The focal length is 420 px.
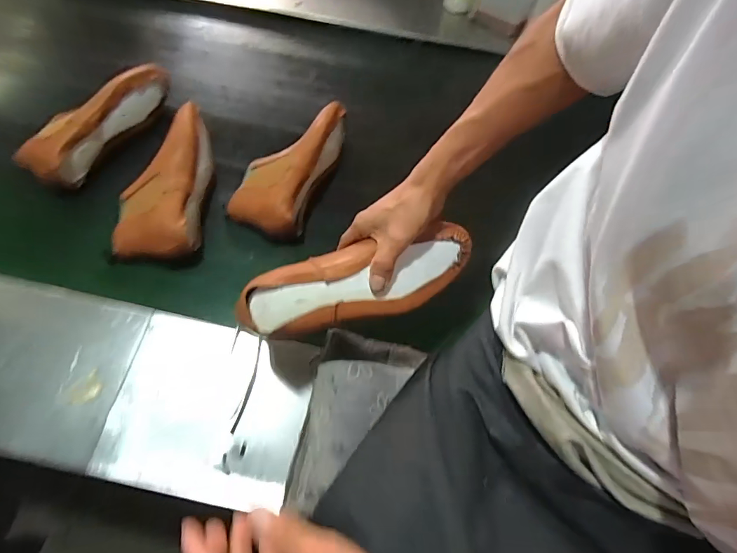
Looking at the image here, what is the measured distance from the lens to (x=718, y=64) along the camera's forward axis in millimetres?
192

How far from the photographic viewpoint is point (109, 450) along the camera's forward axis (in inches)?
20.43

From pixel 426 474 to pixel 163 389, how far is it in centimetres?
38.6

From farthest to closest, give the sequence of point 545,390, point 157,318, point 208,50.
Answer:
point 208,50 > point 157,318 > point 545,390

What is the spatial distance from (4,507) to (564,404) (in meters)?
1.309

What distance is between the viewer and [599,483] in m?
0.335

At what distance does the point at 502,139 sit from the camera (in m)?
0.449

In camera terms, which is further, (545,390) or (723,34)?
(545,390)

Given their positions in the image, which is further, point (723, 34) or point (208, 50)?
point (208, 50)

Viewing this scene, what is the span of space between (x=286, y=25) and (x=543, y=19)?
0.759 meters

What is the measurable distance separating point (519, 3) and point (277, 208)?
0.738 m

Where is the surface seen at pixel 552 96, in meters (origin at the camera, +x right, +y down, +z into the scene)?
(0.178, -0.176, 0.423)

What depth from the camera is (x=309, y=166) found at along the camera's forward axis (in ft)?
2.297

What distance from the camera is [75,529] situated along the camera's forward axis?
110.5 centimetres

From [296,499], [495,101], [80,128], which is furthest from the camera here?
[80,128]

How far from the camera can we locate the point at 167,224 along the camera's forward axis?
633 mm

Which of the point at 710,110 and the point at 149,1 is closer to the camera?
the point at 710,110

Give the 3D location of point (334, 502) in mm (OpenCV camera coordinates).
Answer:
(-36, 235, 433)

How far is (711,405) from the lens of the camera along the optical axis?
0.236 metres

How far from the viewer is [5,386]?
1.824 ft

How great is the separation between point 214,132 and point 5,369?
527mm

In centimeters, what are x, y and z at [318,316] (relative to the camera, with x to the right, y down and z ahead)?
(-6.1, 4.7, 48.6)

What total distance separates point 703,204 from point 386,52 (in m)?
0.905
